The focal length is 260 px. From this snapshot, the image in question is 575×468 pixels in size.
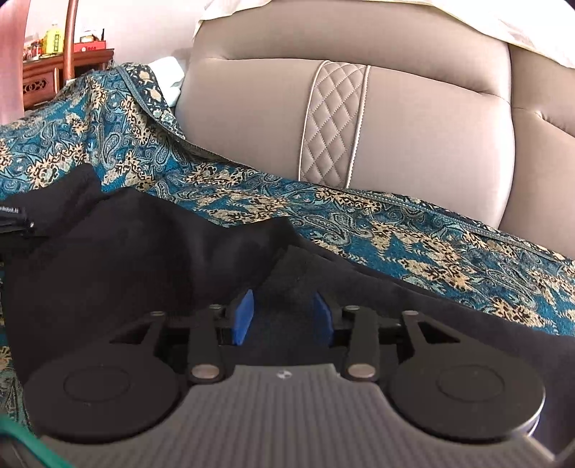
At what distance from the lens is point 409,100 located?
0.34 meters

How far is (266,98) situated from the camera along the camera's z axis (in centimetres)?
40.9

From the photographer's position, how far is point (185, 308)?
0.16 meters

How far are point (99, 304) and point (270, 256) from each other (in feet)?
0.45

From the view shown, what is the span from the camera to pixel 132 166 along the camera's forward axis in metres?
0.39

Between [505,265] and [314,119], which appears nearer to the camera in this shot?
[505,265]

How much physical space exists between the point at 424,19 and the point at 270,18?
0.28 metres

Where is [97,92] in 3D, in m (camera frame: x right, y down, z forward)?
(-0.330, -0.235, 0.339)

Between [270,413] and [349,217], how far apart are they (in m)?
0.30

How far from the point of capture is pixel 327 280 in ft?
0.59

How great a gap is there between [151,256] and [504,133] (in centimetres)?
51.3

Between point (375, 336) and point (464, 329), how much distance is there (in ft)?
0.35

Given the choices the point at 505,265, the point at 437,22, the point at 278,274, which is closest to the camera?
the point at 278,274

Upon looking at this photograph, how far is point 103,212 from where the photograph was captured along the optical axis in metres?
0.23

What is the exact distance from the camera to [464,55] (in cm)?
31.0

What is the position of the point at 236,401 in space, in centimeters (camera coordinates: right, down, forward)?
(-1.0, 3.6, 4.6)

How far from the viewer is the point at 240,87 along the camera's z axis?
1.400 ft

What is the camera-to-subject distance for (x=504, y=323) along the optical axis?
0.13 m

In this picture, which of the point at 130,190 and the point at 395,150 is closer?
the point at 130,190

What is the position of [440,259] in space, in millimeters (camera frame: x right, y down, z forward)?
(159, 33, 244)

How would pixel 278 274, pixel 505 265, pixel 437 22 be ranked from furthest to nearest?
pixel 437 22, pixel 505 265, pixel 278 274

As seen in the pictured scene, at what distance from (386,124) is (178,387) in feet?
1.30
